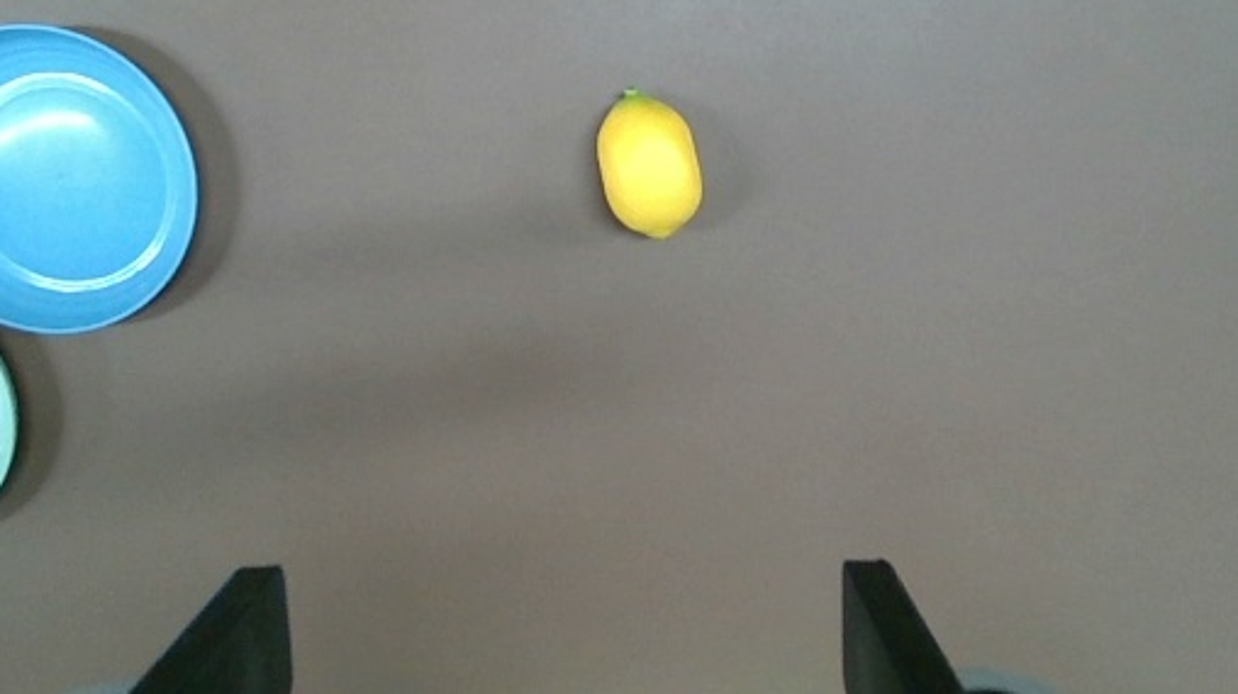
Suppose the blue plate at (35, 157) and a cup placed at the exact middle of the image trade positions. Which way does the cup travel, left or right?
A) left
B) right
A

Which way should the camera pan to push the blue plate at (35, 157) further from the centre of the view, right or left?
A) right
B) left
A

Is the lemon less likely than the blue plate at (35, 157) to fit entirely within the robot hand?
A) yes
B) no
B

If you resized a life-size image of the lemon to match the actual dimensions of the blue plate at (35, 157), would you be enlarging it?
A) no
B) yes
B

